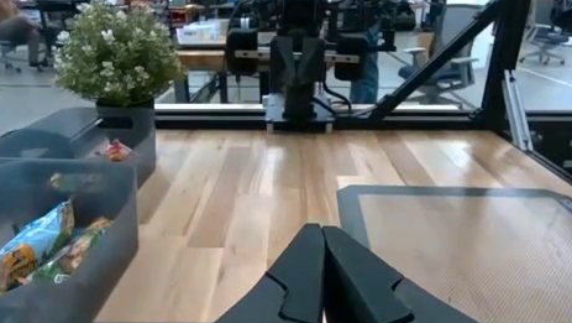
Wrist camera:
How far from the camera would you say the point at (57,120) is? 58.6 centimeters
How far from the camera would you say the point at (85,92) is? 59.6 centimeters
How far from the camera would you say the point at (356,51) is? 56.1 centimeters
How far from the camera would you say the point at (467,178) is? 57.7 centimeters
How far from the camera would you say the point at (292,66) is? 53.9 centimeters
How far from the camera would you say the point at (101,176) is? 41.2 centimeters
